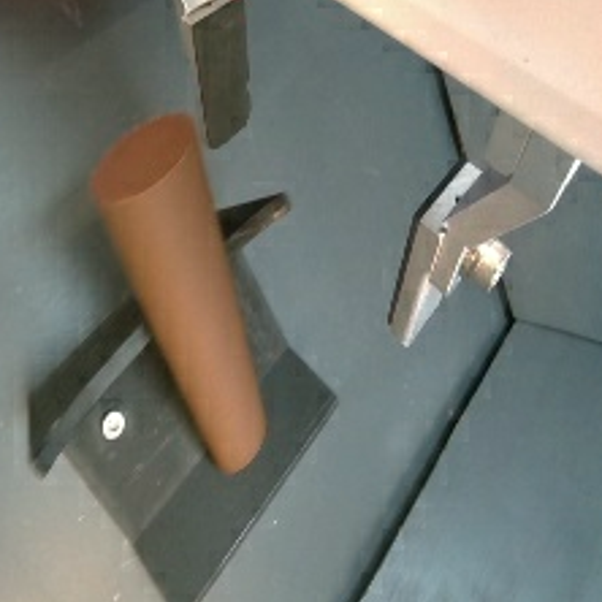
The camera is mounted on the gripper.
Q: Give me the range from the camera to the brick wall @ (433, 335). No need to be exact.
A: Not visible.
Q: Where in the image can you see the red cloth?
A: Can't see any red cloth.
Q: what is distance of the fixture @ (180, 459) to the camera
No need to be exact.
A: 23 cm.
